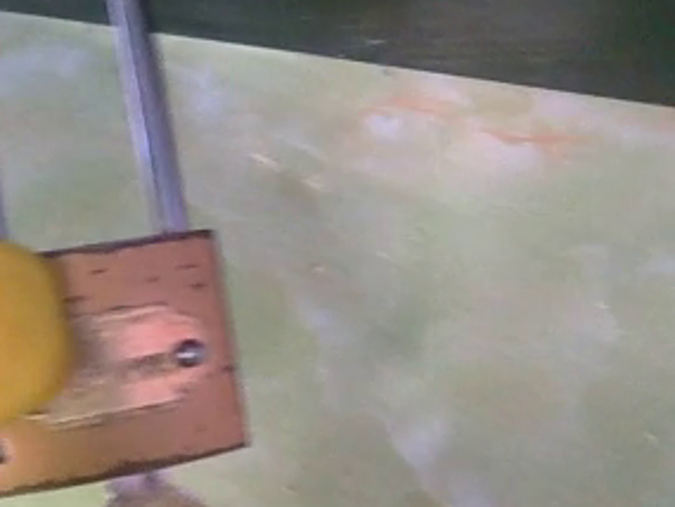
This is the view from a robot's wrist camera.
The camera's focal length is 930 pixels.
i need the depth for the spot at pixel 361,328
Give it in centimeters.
14.4 centimeters
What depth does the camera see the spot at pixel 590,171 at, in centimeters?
14.4 centimeters
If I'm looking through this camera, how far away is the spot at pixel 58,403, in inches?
3.8 inches
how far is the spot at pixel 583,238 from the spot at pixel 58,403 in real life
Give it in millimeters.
82 millimeters
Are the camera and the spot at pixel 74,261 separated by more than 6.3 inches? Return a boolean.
false
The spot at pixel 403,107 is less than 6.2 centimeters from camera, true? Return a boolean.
false
